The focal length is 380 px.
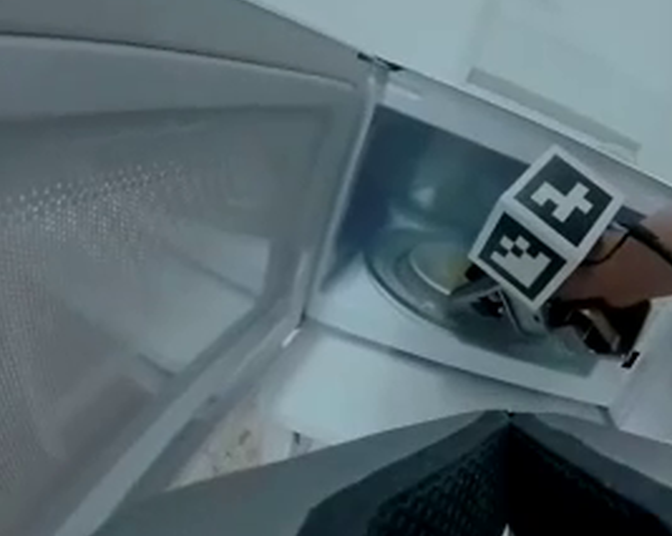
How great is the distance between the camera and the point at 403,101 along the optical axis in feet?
0.873

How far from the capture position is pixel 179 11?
0.102 m

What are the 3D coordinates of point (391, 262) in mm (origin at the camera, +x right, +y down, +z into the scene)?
(60, -5, 426)

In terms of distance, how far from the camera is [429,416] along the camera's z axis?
0.318 meters

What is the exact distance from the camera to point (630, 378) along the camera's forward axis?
29.7 cm

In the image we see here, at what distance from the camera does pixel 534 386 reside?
337 mm

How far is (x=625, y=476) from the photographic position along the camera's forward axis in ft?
0.189

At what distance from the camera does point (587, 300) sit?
0.244m

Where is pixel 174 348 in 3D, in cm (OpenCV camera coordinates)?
(-8.2, 4.0, 20.4)

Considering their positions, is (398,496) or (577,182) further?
(577,182)

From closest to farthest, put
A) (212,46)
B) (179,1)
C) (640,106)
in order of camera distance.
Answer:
(179,1) → (212,46) → (640,106)

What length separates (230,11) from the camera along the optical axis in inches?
4.67

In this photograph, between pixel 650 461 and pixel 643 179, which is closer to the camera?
pixel 650 461

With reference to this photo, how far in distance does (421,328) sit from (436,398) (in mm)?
66

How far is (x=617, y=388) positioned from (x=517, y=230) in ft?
0.824

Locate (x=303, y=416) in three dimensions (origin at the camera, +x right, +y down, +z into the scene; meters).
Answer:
(-0.029, 0.112, 0.298)

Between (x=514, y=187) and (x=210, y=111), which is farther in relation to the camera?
(x=514, y=187)

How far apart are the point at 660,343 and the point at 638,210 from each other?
0.142 meters

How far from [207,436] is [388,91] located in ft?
0.849

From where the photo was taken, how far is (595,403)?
32.5cm

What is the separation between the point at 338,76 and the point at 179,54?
125 mm

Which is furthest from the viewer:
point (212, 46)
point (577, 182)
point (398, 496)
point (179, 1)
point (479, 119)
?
point (479, 119)

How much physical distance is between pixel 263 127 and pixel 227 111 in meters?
0.032
